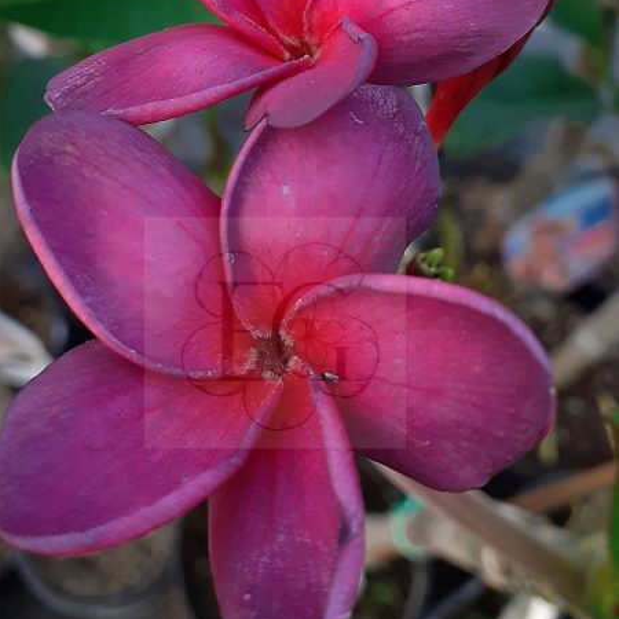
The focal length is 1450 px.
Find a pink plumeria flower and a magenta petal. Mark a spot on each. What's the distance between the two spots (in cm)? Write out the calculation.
Pink plumeria flower: pixel (255, 358), depth ≈ 23.2 cm
Magenta petal: pixel (109, 453), depth ≈ 22.1 cm
Offset across the image ≈ 2.6 cm
Depth offset = 23.2 - 22.1 = 1.1 cm
Total distance = √(offset across the image² + depth offset²) = √(2.6² + 1.1²) = 2.8 cm
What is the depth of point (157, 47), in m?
0.244
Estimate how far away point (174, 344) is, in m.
0.228
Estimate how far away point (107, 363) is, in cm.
22.9
